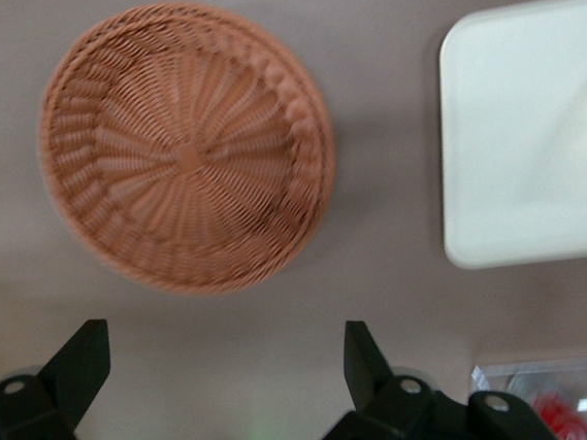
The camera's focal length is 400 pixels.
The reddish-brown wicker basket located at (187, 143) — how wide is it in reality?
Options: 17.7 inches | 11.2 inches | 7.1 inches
11.2 inches
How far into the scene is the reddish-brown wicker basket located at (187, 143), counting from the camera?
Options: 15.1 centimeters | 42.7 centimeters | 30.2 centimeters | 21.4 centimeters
42.7 centimeters
